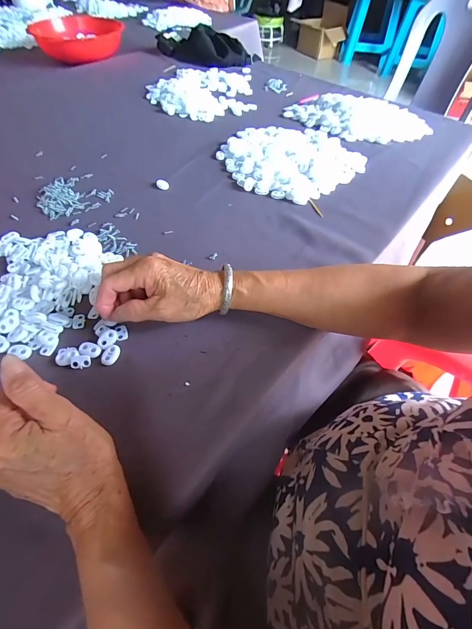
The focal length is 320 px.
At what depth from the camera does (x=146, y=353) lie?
1.095ft

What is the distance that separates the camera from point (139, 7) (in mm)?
1238

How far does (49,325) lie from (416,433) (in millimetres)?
361

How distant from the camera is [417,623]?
151 millimetres

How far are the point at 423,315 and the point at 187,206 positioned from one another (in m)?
0.350

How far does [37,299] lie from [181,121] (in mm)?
513

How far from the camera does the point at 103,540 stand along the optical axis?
0.195 m

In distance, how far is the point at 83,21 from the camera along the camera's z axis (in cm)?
90.0

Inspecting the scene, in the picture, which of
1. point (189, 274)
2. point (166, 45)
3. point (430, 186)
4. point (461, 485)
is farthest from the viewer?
point (166, 45)

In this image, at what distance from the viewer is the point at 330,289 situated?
33.0cm

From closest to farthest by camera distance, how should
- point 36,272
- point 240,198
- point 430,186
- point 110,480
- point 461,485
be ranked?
point 461,485
point 110,480
point 36,272
point 240,198
point 430,186

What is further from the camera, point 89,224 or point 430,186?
point 430,186

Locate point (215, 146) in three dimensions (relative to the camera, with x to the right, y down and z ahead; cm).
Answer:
(-4.0, -31.7, 59.9)

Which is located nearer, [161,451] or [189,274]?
[161,451]

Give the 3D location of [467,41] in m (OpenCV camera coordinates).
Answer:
(0.860, -1.014, 1.176)

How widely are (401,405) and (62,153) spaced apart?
651 mm

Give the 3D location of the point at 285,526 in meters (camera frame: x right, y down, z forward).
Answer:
(0.045, 0.195, 0.290)

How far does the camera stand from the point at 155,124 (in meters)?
0.671

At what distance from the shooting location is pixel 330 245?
0.451 meters

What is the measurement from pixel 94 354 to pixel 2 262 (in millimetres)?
193

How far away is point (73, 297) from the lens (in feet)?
1.201

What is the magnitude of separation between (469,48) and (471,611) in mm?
1741

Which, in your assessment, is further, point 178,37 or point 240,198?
point 178,37
